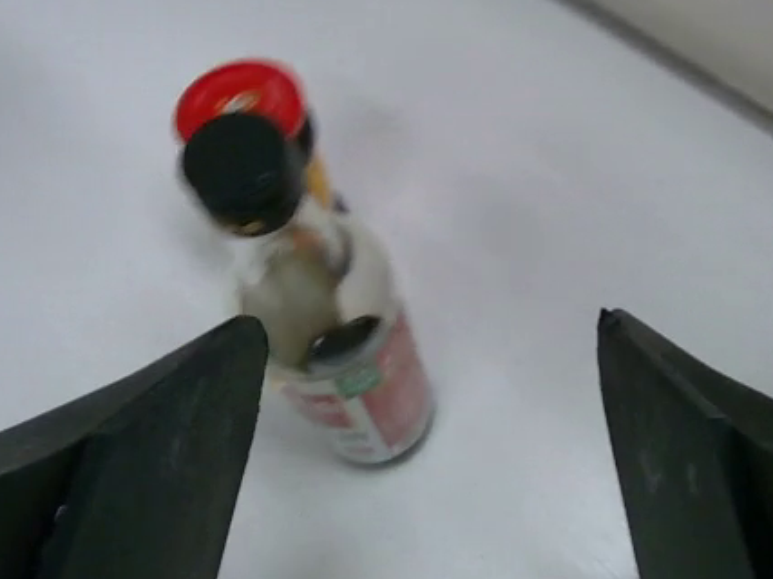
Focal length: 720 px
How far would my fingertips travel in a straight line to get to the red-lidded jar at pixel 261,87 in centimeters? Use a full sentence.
Measured from the fingertips, the red-lidded jar at pixel 261,87 is 24.7 cm away.
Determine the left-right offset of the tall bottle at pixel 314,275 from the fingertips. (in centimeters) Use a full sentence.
The sideways correction needed to align the end effector with the tall bottle at pixel 314,275 is 4.3 cm left.
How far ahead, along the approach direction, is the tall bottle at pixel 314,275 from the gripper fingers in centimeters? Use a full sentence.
Counting only the direction the gripper points, the tall bottle at pixel 314,275 is ahead of the jaw tips by 6.5 cm.
